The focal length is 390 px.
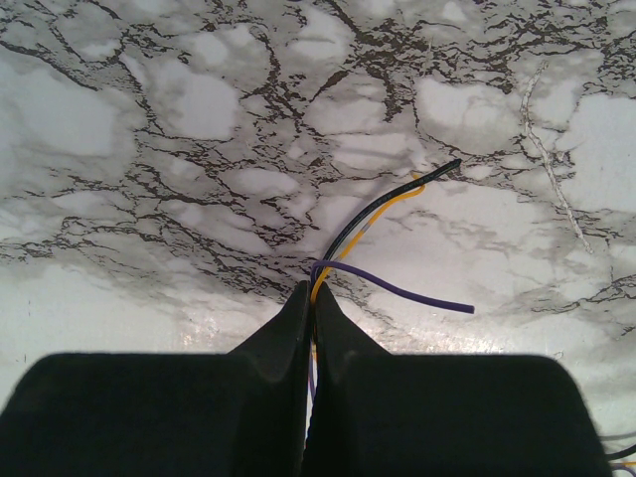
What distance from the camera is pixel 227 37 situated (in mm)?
122

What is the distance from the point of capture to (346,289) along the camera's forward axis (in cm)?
15.2

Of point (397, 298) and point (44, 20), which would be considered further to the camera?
point (397, 298)

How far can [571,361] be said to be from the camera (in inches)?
6.74

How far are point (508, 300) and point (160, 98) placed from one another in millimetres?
151

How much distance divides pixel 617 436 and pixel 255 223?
0.202 metres

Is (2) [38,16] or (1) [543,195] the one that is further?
(1) [543,195]

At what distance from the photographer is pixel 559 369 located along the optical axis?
1.33 inches

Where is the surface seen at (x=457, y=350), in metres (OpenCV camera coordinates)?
(0.059, 0.047, 0.165)

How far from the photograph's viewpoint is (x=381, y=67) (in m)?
0.128

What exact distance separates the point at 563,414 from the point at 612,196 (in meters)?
0.153

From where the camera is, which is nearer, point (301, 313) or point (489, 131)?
point (301, 313)

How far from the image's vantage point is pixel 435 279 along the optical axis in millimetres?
154

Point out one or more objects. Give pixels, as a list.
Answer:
- wires (388, 204)

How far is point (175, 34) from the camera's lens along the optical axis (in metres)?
0.120

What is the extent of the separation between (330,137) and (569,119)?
3.38 inches

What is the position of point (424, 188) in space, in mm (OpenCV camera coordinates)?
(39, -19, 142)

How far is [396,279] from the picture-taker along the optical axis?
15.3cm
